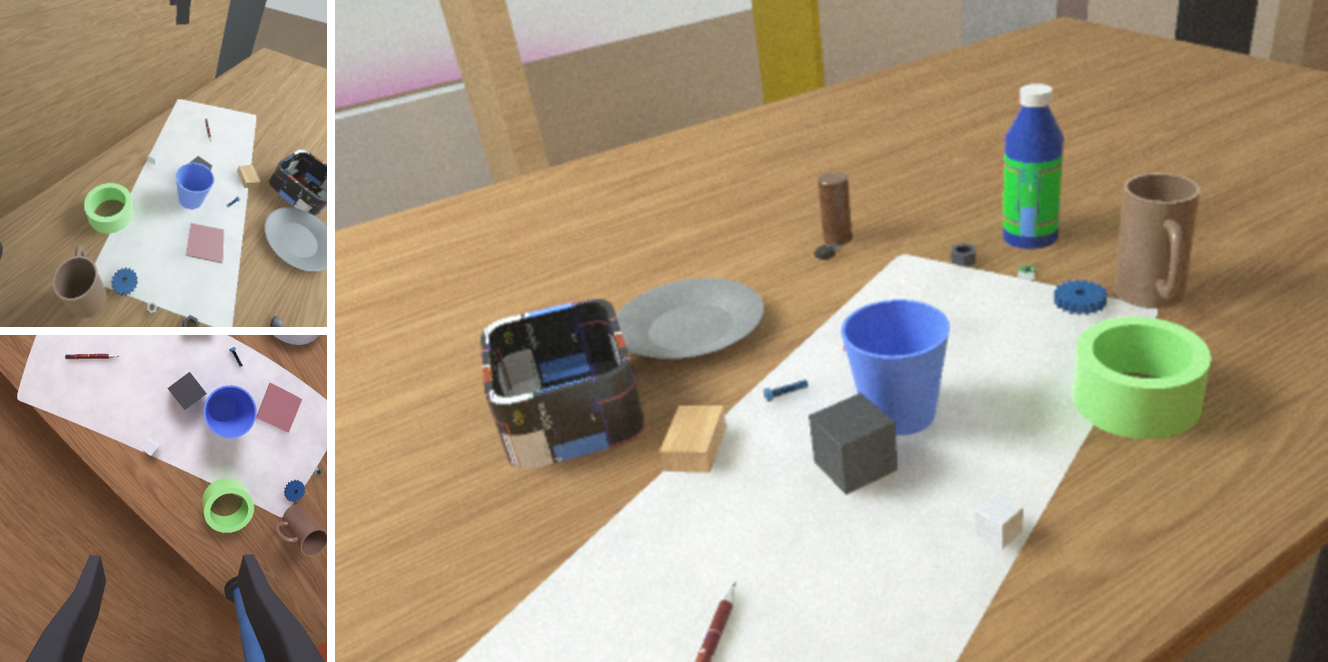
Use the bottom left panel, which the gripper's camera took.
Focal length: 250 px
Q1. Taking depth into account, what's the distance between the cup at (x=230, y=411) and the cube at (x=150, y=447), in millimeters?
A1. 163 millimeters

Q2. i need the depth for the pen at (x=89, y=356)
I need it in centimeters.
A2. 39.6 centimeters

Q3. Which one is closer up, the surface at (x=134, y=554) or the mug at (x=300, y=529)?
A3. the mug at (x=300, y=529)

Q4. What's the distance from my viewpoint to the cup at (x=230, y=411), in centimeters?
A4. 43.2 centimeters

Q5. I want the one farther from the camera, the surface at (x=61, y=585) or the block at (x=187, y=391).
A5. the surface at (x=61, y=585)

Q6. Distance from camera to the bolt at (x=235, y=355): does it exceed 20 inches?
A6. no

